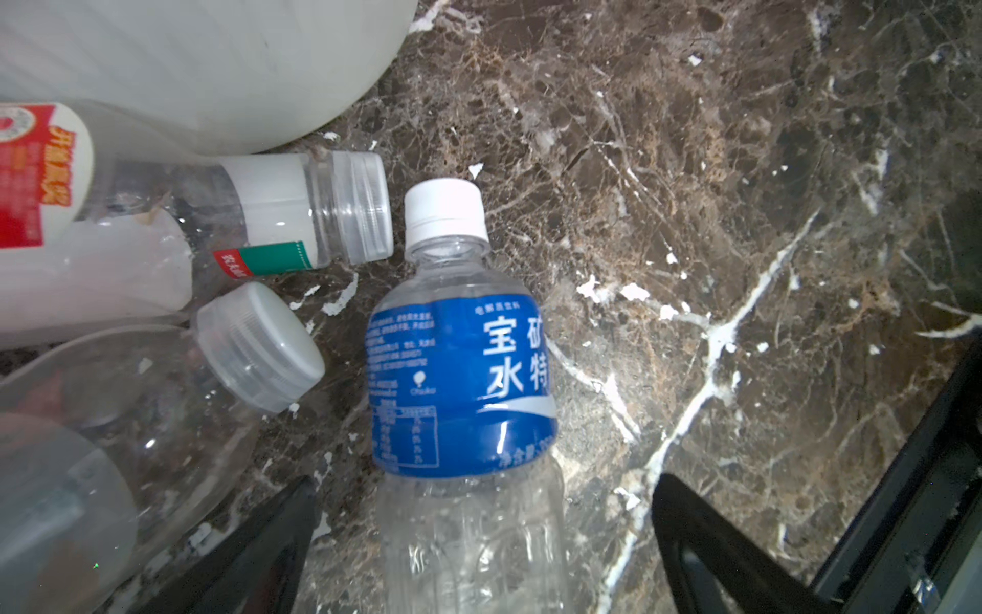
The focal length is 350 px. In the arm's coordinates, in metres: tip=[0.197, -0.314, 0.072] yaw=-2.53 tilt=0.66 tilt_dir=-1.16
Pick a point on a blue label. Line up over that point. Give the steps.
Blue label: pixel (462, 382)
Going straight down, the gripper lands at: (476, 490)
Error right in the image ≈ -0.005 m
Error up in the image ≈ 0.028 m
Image right, in the arm's axes = (cos(yaw), sin(yaw)) = (cos(-2.53), sin(-2.53)) = (-0.819, -0.574)
Image up, in the arm's axes = (-sin(yaw), cos(yaw)) = (0.574, -0.819)
Move = error right · image right + error up · image up = -0.005 · (-0.819, -0.574) + 0.028 · (0.574, -0.819) = (0.020, -0.020) m
New position = tip + move = (0.197, -0.314) + (0.020, -0.020) = (0.217, -0.334) m
Length of the move = √(0.020² + (-0.020)²) = 0.028 m
Lined up before the move (within 0.02 m)? 0.028 ≥ 0.02, so no
